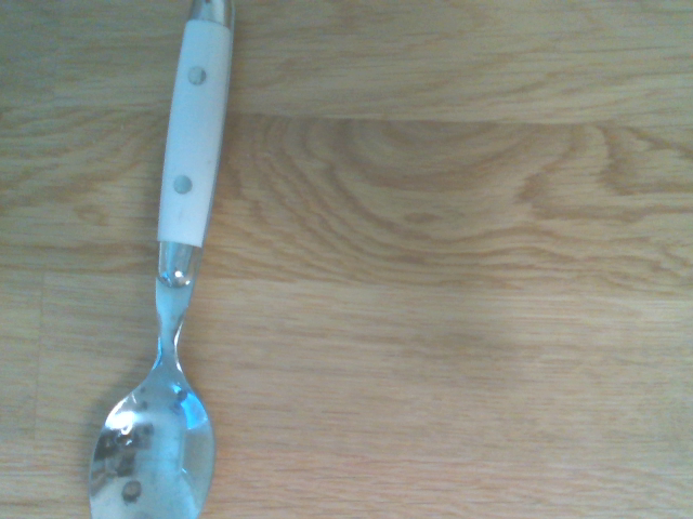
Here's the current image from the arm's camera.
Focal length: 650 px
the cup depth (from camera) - No cup visible.
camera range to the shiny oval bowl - 7.5 inches.
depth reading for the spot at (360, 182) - 8.0 inches.
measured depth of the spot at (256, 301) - 8.0 inches.
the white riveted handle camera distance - 7.4 inches.
